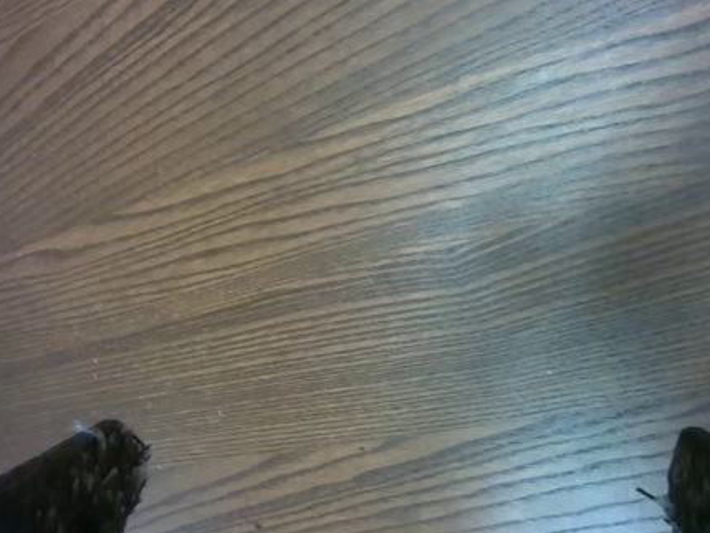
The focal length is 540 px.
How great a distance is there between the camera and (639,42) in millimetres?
205

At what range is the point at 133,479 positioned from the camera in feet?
0.31

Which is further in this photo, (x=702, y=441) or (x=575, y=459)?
(x=575, y=459)

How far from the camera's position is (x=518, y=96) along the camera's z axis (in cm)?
22.9

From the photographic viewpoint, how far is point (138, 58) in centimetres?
31.2

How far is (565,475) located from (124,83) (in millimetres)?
318

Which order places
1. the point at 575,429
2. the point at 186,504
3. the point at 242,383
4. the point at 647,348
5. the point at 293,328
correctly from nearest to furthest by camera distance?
the point at 647,348 < the point at 575,429 < the point at 293,328 < the point at 242,383 < the point at 186,504

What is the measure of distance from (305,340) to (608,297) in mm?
158

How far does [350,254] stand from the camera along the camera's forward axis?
27.9 cm

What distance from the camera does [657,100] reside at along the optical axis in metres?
0.21

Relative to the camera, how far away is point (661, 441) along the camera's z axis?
23.0 centimetres

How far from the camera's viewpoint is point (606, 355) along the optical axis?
233 millimetres

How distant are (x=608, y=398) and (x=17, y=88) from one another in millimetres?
387

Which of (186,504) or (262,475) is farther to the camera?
(186,504)

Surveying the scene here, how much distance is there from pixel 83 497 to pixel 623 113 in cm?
22.2

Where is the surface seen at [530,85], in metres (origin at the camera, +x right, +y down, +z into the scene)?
(0.077, -0.079, 0.226)

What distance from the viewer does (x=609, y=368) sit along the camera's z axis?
0.767 feet

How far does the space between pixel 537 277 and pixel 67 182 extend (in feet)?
0.95

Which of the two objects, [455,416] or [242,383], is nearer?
[455,416]

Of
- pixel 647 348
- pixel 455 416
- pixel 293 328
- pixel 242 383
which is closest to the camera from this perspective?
pixel 647 348

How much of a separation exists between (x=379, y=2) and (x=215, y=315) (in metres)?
0.19

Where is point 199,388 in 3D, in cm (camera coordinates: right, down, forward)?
(-9.3, 7.3, 33.8)

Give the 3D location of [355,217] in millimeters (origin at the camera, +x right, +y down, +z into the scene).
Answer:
(1, -25, 273)
